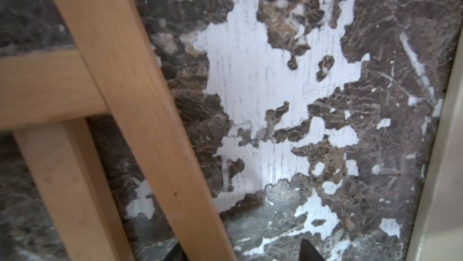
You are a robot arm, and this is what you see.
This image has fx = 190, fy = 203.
In the wrist camera image, does the gripper need to move up or down to point straight at the pale wooden easel leg seen at column 57, row 149? Answer in a sentence.
=> For the jaws to point directly at the pale wooden easel leg seen at column 57, row 149, the camera frame direction is up.
Which way is the pale wooden easel leg seen at column 57, row 149 from the fingertips, left or right, and how far? Answer in a sentence.
=> To line the gripper up with the pale wooden easel leg seen at column 57, row 149, it needs to move 7.3cm to the left.
